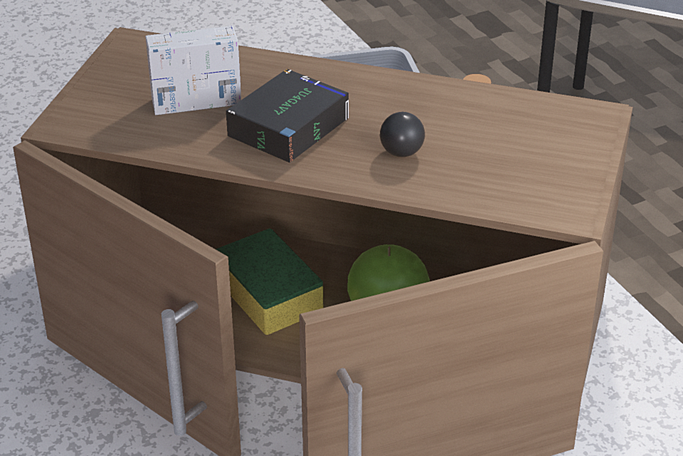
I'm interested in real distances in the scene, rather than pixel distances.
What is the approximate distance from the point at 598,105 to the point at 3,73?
33.24 inches

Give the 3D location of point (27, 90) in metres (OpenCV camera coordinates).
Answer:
(-0.398, -0.174, 1.741)

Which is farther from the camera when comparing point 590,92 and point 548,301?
point 590,92

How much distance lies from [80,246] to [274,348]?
230 millimetres

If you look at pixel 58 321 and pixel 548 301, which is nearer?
pixel 548 301

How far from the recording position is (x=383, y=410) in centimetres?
112.8

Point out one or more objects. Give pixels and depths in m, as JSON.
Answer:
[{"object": "sponge", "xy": [271, 281], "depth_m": 1.370}, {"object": "box", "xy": [193, 70], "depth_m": 1.246}]

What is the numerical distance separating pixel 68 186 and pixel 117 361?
0.190 m

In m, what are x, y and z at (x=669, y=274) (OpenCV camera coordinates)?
(0.676, 0.096, 2.833)

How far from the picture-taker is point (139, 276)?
118.7 cm

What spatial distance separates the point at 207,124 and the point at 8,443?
1.133 feet

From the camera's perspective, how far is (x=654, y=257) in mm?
2877

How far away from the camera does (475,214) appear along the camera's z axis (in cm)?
114.6

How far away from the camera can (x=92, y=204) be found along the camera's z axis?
1.182 m

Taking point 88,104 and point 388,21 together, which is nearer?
point 88,104

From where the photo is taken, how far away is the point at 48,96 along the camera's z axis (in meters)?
1.730

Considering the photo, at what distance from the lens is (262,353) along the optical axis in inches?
53.00

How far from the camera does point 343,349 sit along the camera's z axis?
1.069 m
